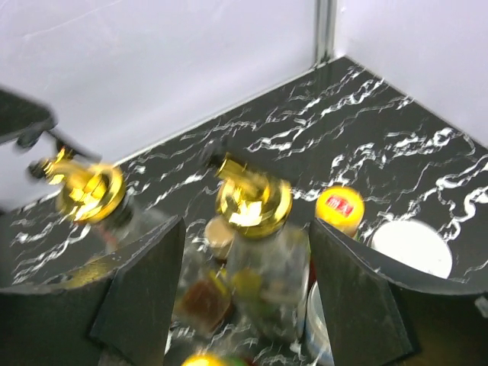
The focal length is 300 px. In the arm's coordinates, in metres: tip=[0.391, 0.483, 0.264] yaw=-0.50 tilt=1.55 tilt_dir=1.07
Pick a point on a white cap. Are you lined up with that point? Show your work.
White cap: at (409, 242)
Going straight down, the gripper lands at: (243, 225)
Offset right in the picture ≈ 0.114 m
Offset up in the picture ≈ 0.031 m, ignoring height (the point only appears below the landing spot because of the viewpoint)
Picture right, in the arm's axes = (cos(yaw), sin(yaw)) = (cos(-0.50), sin(-0.50)) = (0.878, -0.479)
Picture up, in the arm's axes = (-sin(yaw), cos(yaw)) = (0.479, 0.878)
Move = offset right · picture right + offset up · picture up = 0.114 · (0.878, -0.479) + 0.031 · (0.479, 0.878) = (0.115, -0.027) m
Target = tip + move = (0.391, 0.483) + (0.115, -0.027) = (0.506, 0.456) m
Length of the move = √(0.115² + (-0.027)²) = 0.118 m
Lined up (within 0.02 m)? 0.118 ≥ 0.02, so no
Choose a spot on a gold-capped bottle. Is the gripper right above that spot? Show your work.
Gold-capped bottle: at (268, 259)
Going straight down, the gripper lands at: (243, 225)
Offset right in the picture ≈ 0.010 m
Offset up in the picture ≈ -0.005 m
Picture right, in the arm's axes = (cos(yaw), sin(yaw)) = (cos(-0.50), sin(-0.50)) = (0.878, -0.479)
Picture up, in the arm's axes = (-sin(yaw), cos(yaw)) = (0.479, 0.878)
Move = offset right · picture right + offset up · picture up = 0.010 · (0.878, -0.479) + (-0.005) · (0.479, 0.878) = (0.006, -0.009) m
Target = tip + move = (0.391, 0.483) + (0.006, -0.009) = (0.397, 0.474) m
Length of the move = √(0.006² + (-0.009)²) = 0.011 m
Lined up (within 0.02 m)? 0.011 < 0.02, so yes
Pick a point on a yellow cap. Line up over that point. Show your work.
Yellow cap: at (339, 206)
Going straight down, the gripper lands at: (243, 225)
Offset right in the picture ≈ 0.060 m
Offset up in the picture ≈ 0.042 m
Picture right, in the arm's axes = (cos(yaw), sin(yaw)) = (cos(-0.50), sin(-0.50)) = (0.878, -0.479)
Picture up, in the arm's axes = (-sin(yaw), cos(yaw)) = (0.479, 0.878)
Move = offset right · picture right + offset up · picture up = 0.060 · (0.878, -0.479) + 0.042 · (0.479, 0.878) = (0.073, 0.008) m
Target = tip + move = (0.391, 0.483) + (0.073, 0.008) = (0.464, 0.491) m
Length of the move = √(0.073² + 0.008²) = 0.073 m
Lined up before the move (within 0.02 m)? 0.073 ≥ 0.02, so no
